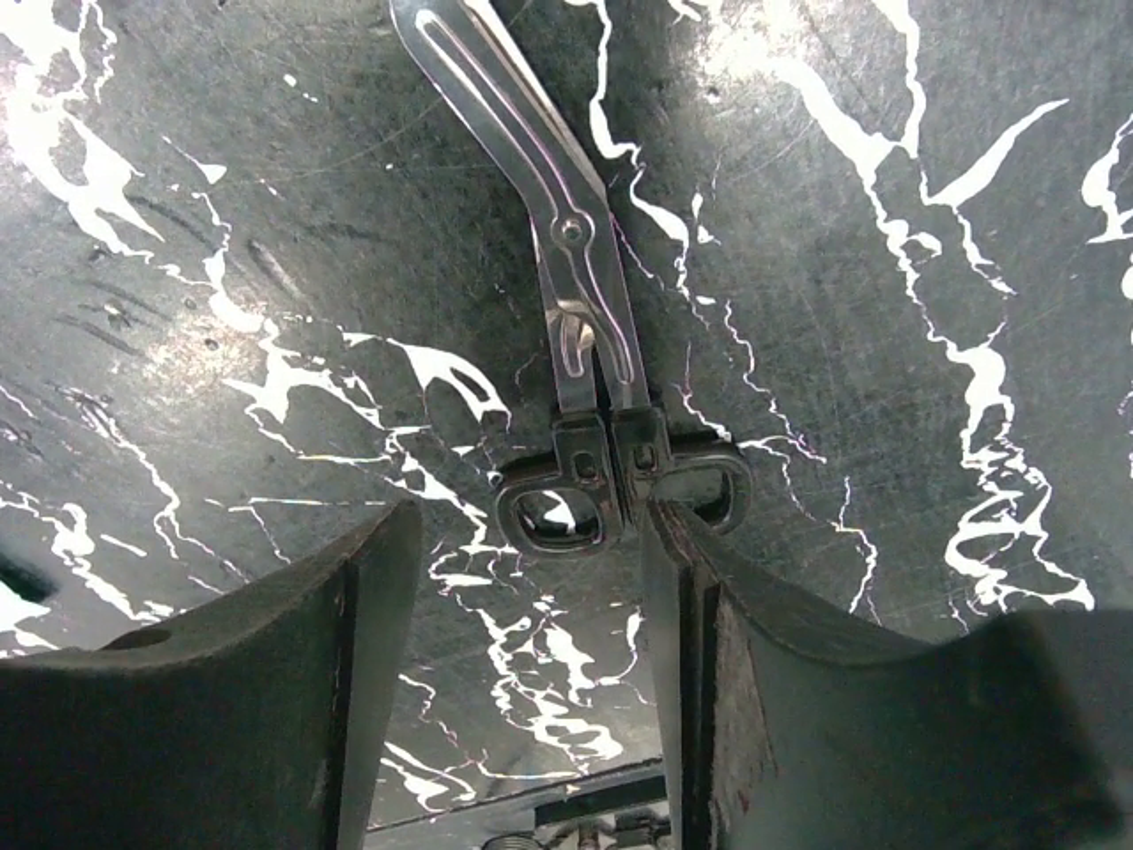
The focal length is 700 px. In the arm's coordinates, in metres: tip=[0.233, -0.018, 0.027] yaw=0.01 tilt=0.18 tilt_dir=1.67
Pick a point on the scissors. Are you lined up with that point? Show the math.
Scissors: at (615, 450)
Going straight down, the gripper lands at: (532, 456)
Gap right in the image ≈ 0.019 m
Gap up in the image ≈ 0.003 m
Image right, in the arm's axes = (cos(yaw), sin(yaw)) = (cos(0.01), sin(0.01)) = (1.000, 0.010)
Image up, in the arm's axes = (-sin(yaw), cos(yaw)) = (-0.010, 1.000)
Move = gap right * image right + gap up * image up = 0.019 * (1.000, 0.010) + 0.003 * (-0.010, 1.000) = (0.019, 0.003) m
New position = tip + move = (0.233, -0.018) + (0.019, 0.003) = (0.252, -0.015) m
Length of the move = sqrt(0.019^2 + 0.003^2) = 0.019 m
Lined up (within 0.02 m)? 0.019 < 0.02, so yes
